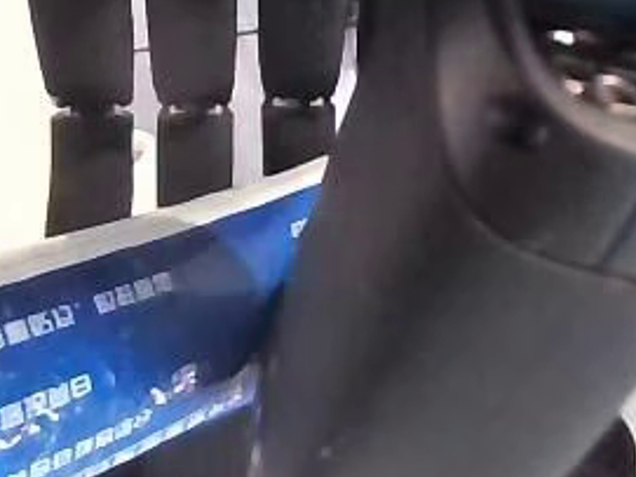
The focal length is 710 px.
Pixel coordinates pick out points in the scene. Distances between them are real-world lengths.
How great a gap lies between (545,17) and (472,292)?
23mm

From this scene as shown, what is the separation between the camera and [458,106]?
54 millimetres

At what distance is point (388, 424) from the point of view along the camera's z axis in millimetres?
80

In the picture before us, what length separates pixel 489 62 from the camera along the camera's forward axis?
5.2 cm

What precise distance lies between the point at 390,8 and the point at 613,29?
1.8cm

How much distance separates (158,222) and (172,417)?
0.096ft

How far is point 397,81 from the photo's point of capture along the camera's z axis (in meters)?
0.06

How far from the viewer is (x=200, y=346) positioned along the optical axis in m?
0.11

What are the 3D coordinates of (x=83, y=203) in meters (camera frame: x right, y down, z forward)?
(-0.047, -0.007, 0.139)

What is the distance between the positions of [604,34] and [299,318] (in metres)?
0.05

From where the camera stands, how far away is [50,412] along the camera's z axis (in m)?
0.10

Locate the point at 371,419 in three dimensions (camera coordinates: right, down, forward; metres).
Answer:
(0.006, 0.020, 0.080)

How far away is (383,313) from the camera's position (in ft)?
0.23

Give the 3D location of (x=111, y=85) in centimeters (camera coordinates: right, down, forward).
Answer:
(-4.2, -3.1, 14.0)

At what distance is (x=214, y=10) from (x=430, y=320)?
83 mm

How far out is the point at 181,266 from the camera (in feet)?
0.34

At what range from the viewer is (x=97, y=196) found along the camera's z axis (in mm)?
140
